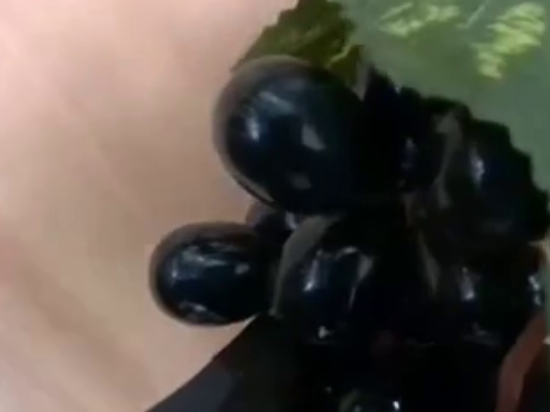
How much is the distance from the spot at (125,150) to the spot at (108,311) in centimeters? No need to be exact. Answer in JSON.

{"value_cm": 3}

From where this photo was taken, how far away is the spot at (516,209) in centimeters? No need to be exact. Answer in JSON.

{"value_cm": 7}

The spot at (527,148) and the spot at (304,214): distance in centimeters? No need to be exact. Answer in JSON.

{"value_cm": 3}

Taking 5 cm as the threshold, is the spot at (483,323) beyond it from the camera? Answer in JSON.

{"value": true}

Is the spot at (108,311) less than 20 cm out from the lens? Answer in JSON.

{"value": true}

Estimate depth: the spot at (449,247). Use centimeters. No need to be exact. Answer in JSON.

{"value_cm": 7}

